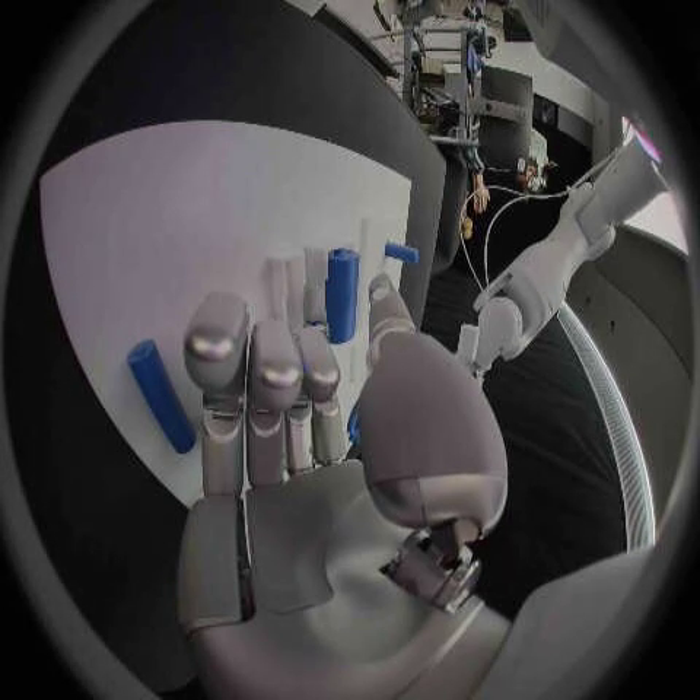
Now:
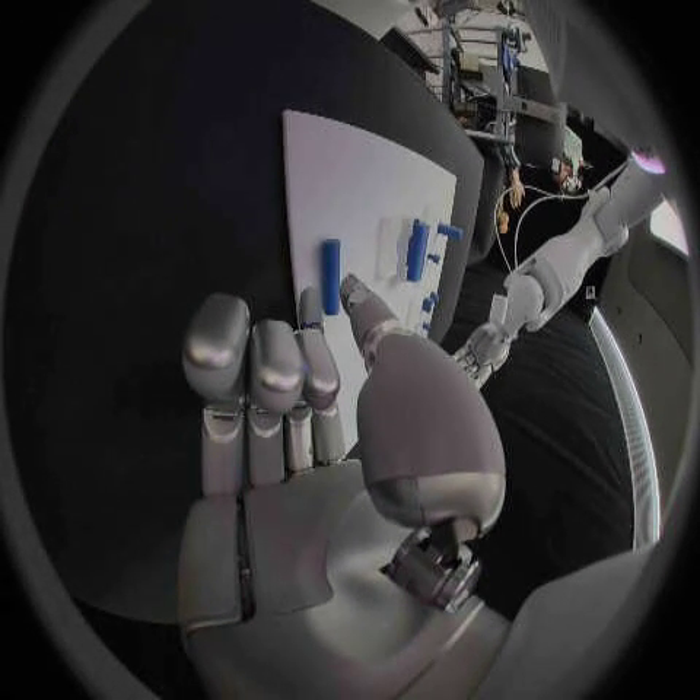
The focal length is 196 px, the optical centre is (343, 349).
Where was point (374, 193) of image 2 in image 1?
[244, 226]
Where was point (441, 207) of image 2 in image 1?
[390, 222]
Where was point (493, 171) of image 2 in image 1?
[456, 176]
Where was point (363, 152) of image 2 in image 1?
[211, 161]
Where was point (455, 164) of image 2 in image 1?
[410, 166]
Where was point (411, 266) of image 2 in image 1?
[336, 323]
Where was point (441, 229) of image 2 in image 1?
[390, 252]
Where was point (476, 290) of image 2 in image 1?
[442, 298]
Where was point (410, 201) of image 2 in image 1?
[331, 222]
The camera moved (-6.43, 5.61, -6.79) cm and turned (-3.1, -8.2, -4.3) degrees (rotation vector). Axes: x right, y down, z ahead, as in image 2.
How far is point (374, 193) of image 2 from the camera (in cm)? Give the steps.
Same point in image 1: (244, 226)
Lens distortion: too large to triangulate
Estimated depth ≈ 16.1 cm
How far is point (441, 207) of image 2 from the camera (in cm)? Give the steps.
Same point in image 1: (390, 222)
Lens distortion: too large to triangulate
Estimated depth ≈ 27.7 cm
